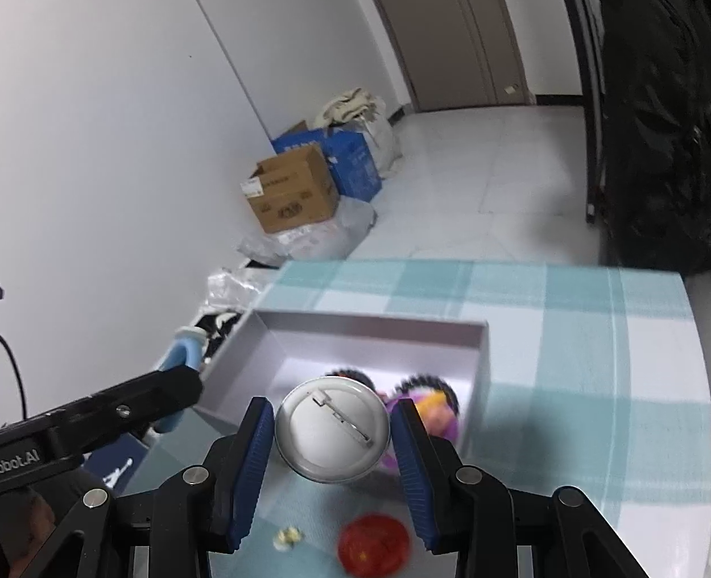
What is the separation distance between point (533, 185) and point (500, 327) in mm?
1142

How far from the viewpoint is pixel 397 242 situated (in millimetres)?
1148

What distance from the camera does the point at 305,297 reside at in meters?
0.366

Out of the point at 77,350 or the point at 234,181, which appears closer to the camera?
the point at 77,350

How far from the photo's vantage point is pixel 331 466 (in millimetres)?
107

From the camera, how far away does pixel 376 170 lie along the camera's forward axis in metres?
1.436

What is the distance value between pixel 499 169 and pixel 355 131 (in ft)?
2.010

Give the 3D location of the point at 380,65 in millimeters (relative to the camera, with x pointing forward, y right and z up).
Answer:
(2006, 186, 1503)

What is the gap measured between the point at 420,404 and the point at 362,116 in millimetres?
1353

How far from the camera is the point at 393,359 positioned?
0.801ft

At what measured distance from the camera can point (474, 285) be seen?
0.996ft

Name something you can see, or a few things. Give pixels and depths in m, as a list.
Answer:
- pin badge [332, 430]: 0.115 m

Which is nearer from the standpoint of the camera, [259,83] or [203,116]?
[203,116]

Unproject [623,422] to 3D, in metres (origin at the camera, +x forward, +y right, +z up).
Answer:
(0.162, 0.171, -0.079)

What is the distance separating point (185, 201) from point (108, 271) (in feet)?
1.103

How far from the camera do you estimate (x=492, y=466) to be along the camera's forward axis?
0.590 feet

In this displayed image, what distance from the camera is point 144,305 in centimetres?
90.6
